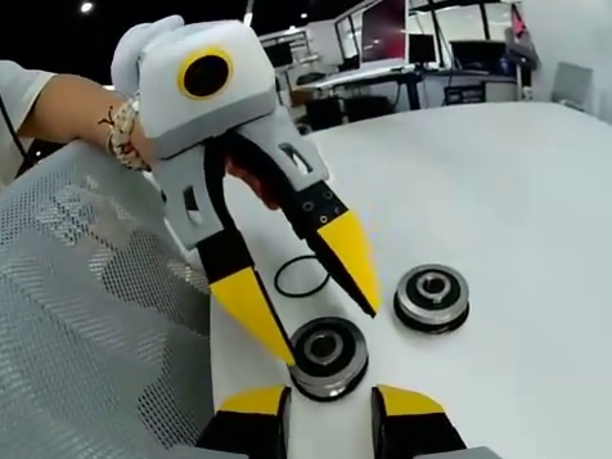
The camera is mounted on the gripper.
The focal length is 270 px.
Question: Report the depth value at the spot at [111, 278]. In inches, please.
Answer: 6 in

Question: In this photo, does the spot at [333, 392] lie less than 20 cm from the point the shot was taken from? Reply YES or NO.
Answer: YES

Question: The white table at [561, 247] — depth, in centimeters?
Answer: 14 cm

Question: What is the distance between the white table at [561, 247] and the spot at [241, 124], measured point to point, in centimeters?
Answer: 25 cm

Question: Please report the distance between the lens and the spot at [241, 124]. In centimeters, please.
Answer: 15 cm

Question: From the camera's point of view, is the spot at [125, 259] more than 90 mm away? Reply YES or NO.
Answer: YES

